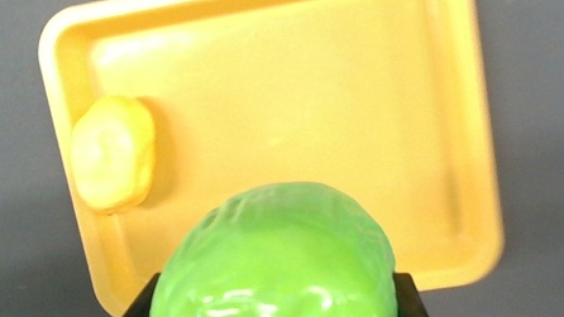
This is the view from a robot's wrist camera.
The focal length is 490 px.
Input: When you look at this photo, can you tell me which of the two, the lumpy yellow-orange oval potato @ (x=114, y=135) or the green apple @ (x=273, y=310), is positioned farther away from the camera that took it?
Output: The lumpy yellow-orange oval potato
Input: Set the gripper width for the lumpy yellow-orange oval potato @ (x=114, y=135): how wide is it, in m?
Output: 0.06m
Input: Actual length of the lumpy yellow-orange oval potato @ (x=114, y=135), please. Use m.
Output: 0.08m
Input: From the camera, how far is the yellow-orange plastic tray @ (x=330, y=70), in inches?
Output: 15in
